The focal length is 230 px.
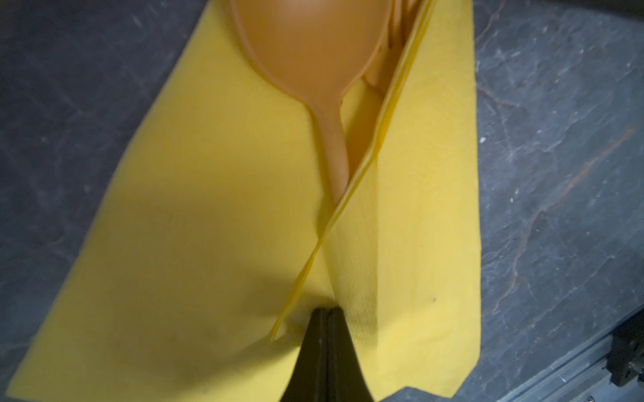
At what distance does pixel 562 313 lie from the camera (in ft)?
0.52

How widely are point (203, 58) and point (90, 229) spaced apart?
0.185 ft

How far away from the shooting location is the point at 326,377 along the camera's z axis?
68 millimetres

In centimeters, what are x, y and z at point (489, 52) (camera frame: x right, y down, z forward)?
(6.2, -5.1, 8.6)

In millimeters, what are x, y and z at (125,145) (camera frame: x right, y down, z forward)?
(-55, -12, 62)

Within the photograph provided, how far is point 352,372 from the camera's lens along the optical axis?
2.45 inches

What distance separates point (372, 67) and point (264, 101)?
0.116 feet

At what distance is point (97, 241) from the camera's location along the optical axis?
65 millimetres

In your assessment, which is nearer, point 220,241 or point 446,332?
point 220,241

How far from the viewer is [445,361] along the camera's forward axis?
132 mm

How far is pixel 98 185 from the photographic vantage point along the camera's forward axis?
63 mm

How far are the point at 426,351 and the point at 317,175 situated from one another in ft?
0.37

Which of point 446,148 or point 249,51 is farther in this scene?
point 446,148

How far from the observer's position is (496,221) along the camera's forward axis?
0.11 meters

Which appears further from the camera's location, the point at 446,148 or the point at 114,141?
the point at 446,148

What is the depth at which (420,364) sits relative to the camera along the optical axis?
124 mm

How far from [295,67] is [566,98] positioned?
127 millimetres

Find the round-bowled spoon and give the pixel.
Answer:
(314, 45)
